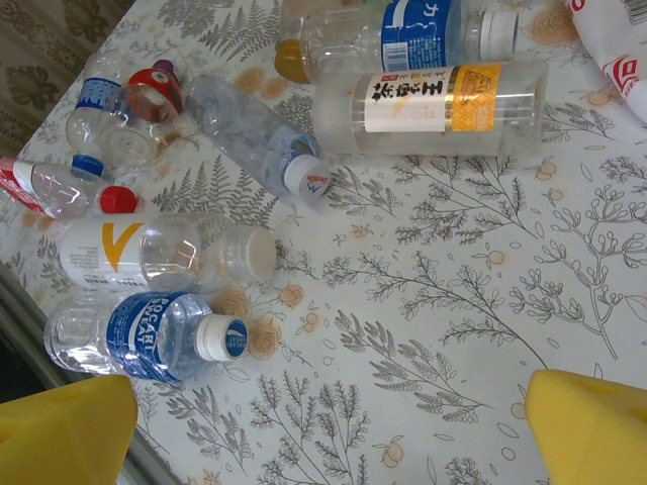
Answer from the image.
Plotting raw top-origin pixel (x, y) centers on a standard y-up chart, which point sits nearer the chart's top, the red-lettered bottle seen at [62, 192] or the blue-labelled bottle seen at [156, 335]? The blue-labelled bottle.
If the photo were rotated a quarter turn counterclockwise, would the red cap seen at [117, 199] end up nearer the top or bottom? Bottom.
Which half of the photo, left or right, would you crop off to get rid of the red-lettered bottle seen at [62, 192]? Left.
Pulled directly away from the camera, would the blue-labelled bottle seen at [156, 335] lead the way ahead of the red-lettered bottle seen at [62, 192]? No.
